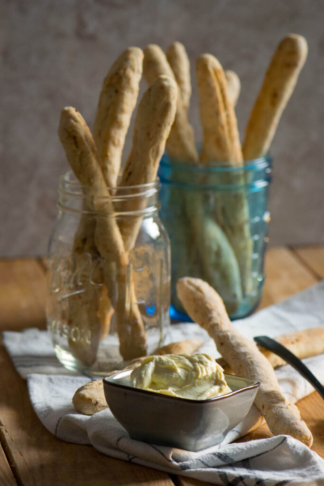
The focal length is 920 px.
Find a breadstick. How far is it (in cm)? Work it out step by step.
Pixel: (105, 227)
Edge pixels: (70, 108), (138, 353)
Apparent span = √((138 - 70)² + (353 - 108)²) = 254 px
Actual span ≈ 16.8 cm
Depth = focal length × actual span / apparent span = 920 × 16.8 / 254 = 60.9 cm
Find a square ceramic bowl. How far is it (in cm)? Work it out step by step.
Pixel: (179, 412)
Edge pixels: (110, 409), (244, 415)
Apparent span = √((244 - 110)² + (415 - 409)²) = 134 px
Actual span ≈ 7.4 cm
Depth = focal length × actual span / apparent span = 920 × 7.4 / 134 = 50.8 cm
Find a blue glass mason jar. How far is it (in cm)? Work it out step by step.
Pixel: (218, 228)
Edge pixels: (209, 163), (233, 318)
Apparent span = √((233 - 209)² + (318 - 163)²) = 157 px
Actual span ≈ 12.2 cm
Depth = focal length × actual span / apparent span = 920 × 12.2 / 157 = 71.5 cm
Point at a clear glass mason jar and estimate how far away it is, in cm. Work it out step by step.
Pixel: (107, 282)
Edge pixels: (103, 374), (110, 189)
Apparent span = √((110 - 103)² + (374 - 189)²) = 185 px
Actual span ≈ 12.5 cm
Depth = focal length × actual span / apparent span = 920 × 12.5 / 185 = 62.2 cm
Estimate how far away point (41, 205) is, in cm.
94.2
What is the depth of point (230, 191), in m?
0.710
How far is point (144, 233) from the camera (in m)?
0.628
